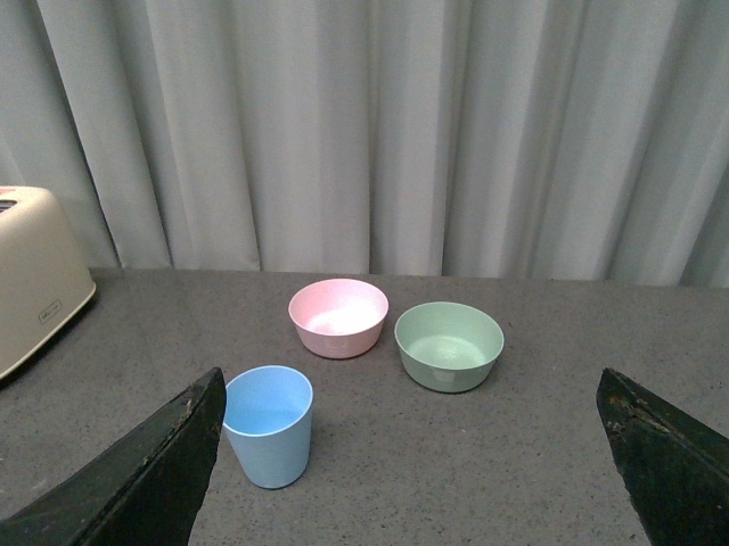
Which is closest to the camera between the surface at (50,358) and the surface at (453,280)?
the surface at (50,358)
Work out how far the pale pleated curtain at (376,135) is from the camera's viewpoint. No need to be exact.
63 centimeters
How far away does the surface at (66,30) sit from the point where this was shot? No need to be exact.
52 centimeters
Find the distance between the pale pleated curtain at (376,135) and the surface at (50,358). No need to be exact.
50 centimeters
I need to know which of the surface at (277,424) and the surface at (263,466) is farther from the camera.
the surface at (277,424)
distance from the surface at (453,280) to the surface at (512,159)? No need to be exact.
19 centimeters
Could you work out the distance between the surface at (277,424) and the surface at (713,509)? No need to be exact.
40 centimeters
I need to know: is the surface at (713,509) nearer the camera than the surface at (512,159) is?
yes
